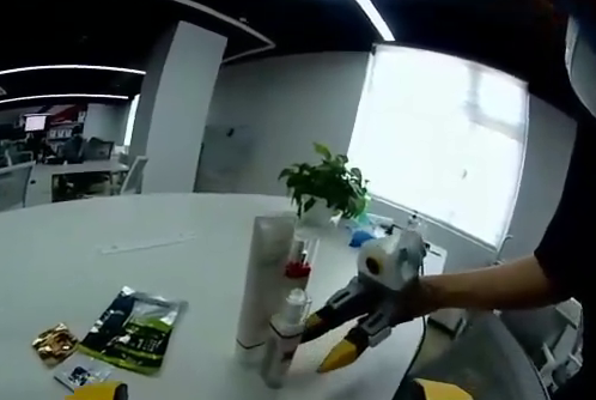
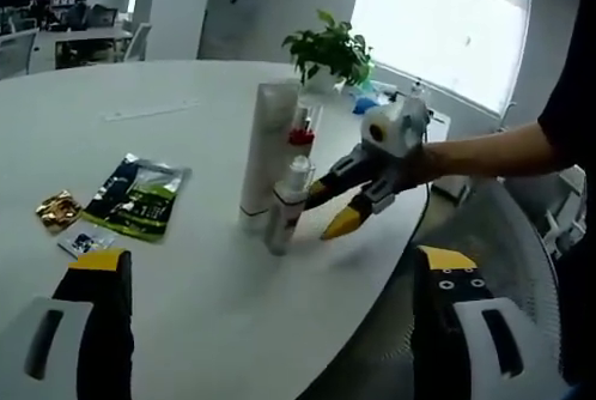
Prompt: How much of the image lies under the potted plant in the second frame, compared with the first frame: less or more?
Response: more

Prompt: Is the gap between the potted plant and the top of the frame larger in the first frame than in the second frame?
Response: yes

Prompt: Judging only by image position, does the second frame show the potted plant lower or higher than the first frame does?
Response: higher

